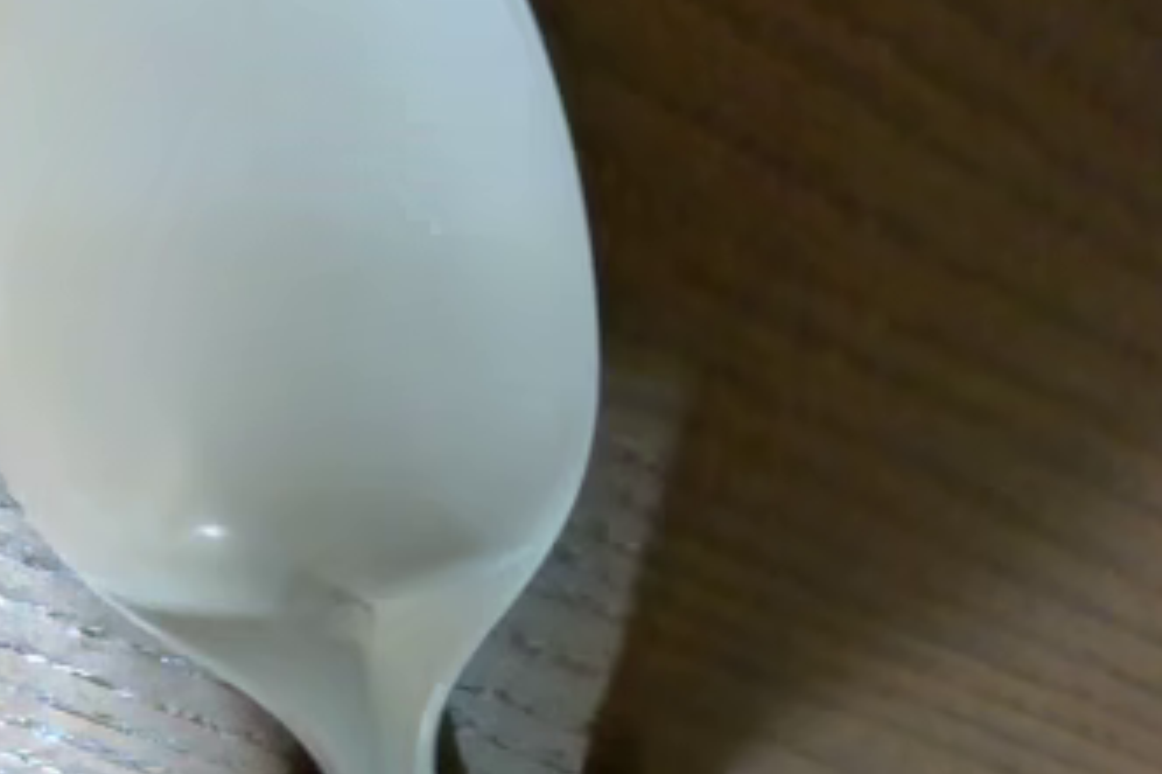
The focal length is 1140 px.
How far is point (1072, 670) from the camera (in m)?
0.088
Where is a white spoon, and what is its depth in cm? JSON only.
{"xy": [250, 194], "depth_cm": 6.4}
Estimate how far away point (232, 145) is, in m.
0.063
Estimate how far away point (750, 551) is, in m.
0.082
